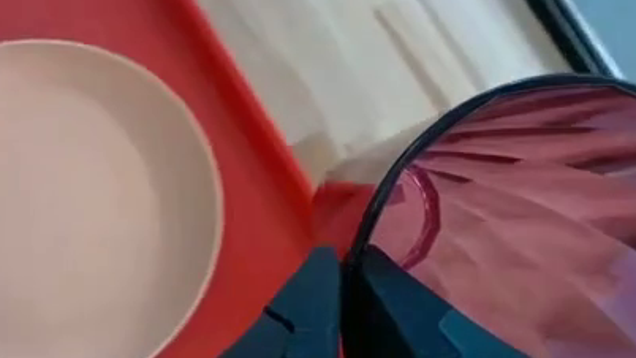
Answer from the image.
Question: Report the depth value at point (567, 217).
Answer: 0.14 m

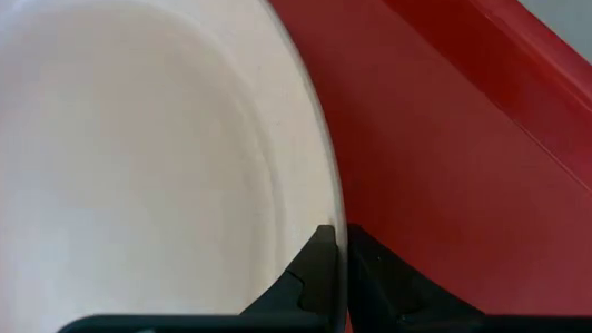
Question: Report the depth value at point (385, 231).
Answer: 0.15 m

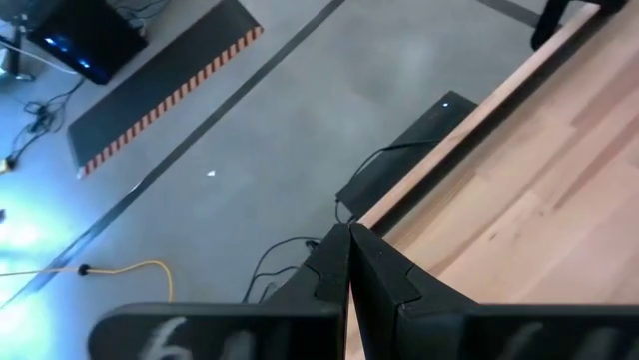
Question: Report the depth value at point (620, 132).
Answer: 0.45 m

